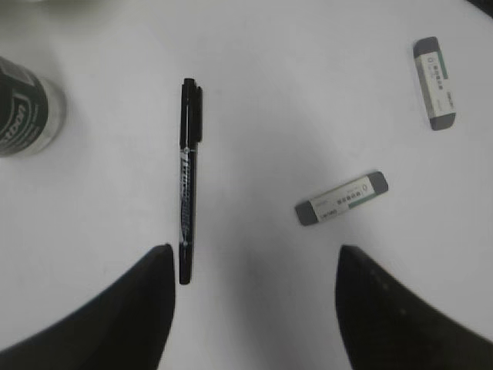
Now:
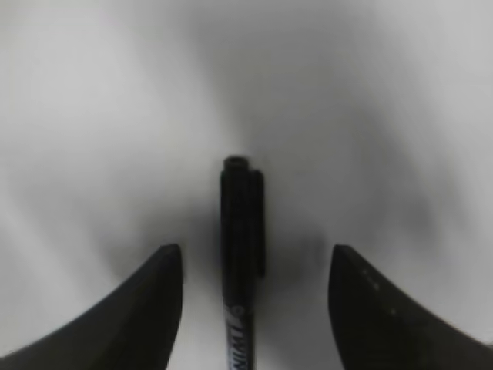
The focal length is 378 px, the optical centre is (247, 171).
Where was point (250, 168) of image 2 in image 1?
[196, 85]
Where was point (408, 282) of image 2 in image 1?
[273, 150]
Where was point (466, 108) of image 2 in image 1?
[286, 63]
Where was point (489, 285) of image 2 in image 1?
[314, 154]
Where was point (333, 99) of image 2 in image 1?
[231, 57]
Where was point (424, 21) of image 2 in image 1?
[264, 29]
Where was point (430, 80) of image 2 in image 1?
[270, 51]
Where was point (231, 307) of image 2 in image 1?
[183, 148]
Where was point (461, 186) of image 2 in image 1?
[291, 99]
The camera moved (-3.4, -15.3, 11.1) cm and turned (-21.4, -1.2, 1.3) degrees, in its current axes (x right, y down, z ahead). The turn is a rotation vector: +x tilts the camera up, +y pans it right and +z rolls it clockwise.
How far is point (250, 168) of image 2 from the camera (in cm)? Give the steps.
Same point in image 1: (196, 85)
Lens distortion: small
Without the rotation = (196, 85) rotated by (21.4, 1.2, -1.3) degrees = (192, -84)
Disparity in y = -84 - 168 = -252 px
Pixels from centre = -84 - 171 = -255 px
Depth = (focal length · move down - pixels from centre · move ahead) / disparity = (378 · (-15.3) - (-255) · 11.1) / (-252) = (-5783.4 - (-2830.5)) / (-252) = -2952.9 / (-252) = 11.7 cm
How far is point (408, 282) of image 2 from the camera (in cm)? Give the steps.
Same point in image 1: (273, 150)
Lens distortion: small
Without the rotation = (273, 150) rotated by (21.4, 1.2, -1.3) degrees = (282, -3)
Disparity in y = -3 - 282 = -285 px
Pixels from centre = -3 - 171 = -174 px
Depth = (focal length · move down - pixels from centre · move ahead) / disparity = (378 · (-15.3) - (-174) · 11.1) / (-285) = (-5783.4 - (-1931.4)) / (-285) = -3852 / (-285) = 13.5 cm
